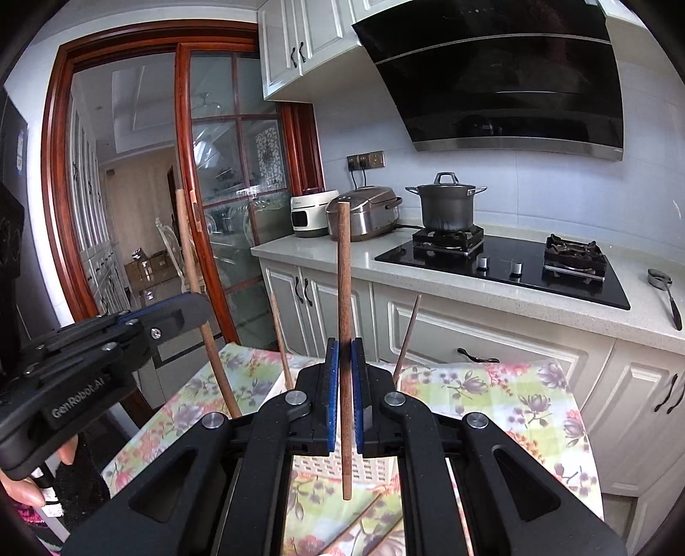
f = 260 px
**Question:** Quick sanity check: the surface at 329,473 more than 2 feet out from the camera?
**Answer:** no

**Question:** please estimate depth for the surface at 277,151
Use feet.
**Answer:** 5.0

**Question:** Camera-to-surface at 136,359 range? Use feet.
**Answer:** 0.3

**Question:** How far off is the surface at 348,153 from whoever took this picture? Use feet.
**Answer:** 4.6

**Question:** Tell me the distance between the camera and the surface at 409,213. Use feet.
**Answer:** 4.3

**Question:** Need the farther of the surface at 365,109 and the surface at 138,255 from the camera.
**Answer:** surface at 138,255

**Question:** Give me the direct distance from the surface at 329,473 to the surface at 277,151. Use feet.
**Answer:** 5.6

